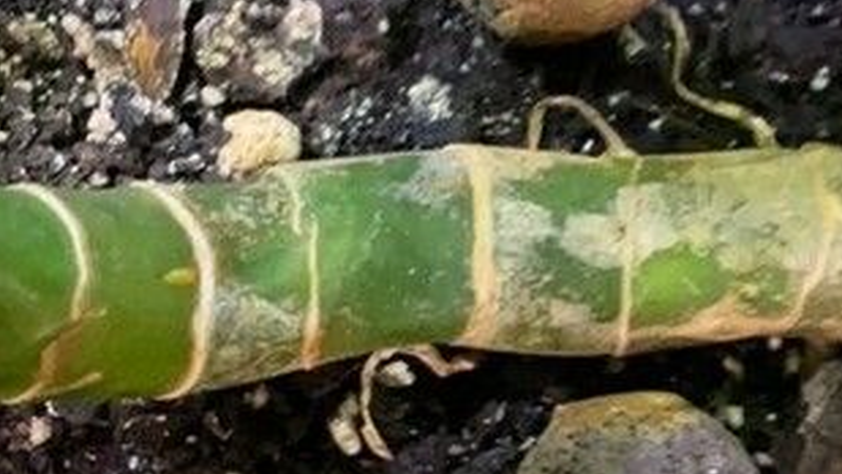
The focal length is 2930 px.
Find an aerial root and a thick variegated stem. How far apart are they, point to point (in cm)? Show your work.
Aerial root: pixel (693, 93), depth ≈ 18.7 cm
Thick variegated stem: pixel (461, 268), depth ≈ 17.3 cm
Offset across the image ≈ 2.0 cm
Depth offset = 18.7 - 17.3 = 1.4 cm
Total distance = √(offset across the image² + depth offset²) = √(2.0² + 1.4²) = 2.4 cm
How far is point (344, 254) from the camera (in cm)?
17.0
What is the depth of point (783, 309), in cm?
17.5
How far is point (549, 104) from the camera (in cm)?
18.8
